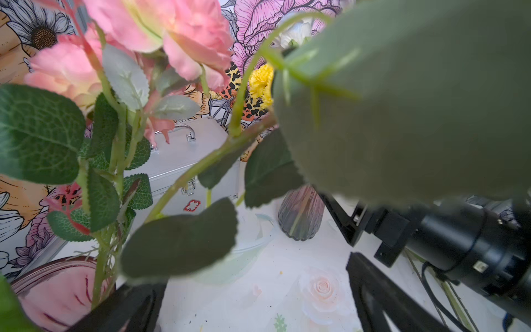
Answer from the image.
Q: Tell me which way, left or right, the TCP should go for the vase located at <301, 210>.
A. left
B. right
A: B. right
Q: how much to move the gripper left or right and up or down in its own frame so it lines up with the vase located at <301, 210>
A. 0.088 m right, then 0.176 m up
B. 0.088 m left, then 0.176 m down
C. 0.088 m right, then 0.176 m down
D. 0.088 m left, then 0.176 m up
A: C. 0.088 m right, then 0.176 m down
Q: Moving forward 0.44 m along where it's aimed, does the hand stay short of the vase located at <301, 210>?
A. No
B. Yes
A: A. No
